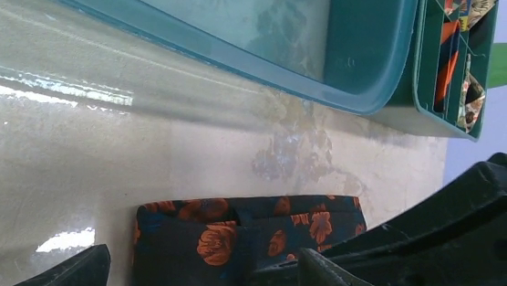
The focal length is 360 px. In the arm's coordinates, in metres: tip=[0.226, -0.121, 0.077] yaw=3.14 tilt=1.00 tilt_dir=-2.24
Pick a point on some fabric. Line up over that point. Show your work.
Fabric: at (198, 248)
Going straight down, the gripper lands at: (143, 233)
Gap right in the picture ≈ 0.019 m
Gap up in the picture ≈ -0.007 m
Picture right, in the arm's axes = (cos(yaw), sin(yaw)) = (cos(3.14), sin(3.14)) = (-1.000, 0.002)
Picture up, in the arm's axes = (-sin(yaw), cos(yaw)) = (-0.002, -1.000)
Move = gap right · picture right + gap up · picture up = 0.019 · (-1.000, 0.002) + (-0.007) · (-0.002, -1.000) = (-0.019, 0.007) m
New position = tip + move = (0.226, -0.121) + (-0.019, 0.007) = (0.207, -0.114) m
Length of the move = √((-0.019)² + 0.007²) = 0.02025 m
Lined up to begin with (within 0.02 m)? 0.02025 ≥ 0.02, so no
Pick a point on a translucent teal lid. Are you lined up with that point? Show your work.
Translucent teal lid: at (321, 37)
Going straight down, the gripper lands at: (143, 233)
Gap right in the picture ≈ 0.206 m
Gap up in the picture ≈ 0.146 m
Picture right, in the arm's axes = (cos(yaw), sin(yaw)) = (cos(3.14), sin(3.14)) = (-1.000, 0.002)
Picture up, in the arm's axes = (-sin(yaw), cos(yaw)) = (-0.002, -1.000)
Move = gap right · picture right + gap up · picture up = 0.206 · (-1.000, 0.002) + 0.146 · (-0.002, -1.000) = (-0.206, -0.146) m
New position = tip + move = (0.226, -0.121) + (-0.206, -0.146) = (0.020, -0.267) m
Length of the move = √((-0.206)² + (-0.146)²) = 0.252 m
Lined up (within 0.02 m)? 0.252 ≥ 0.02, so no
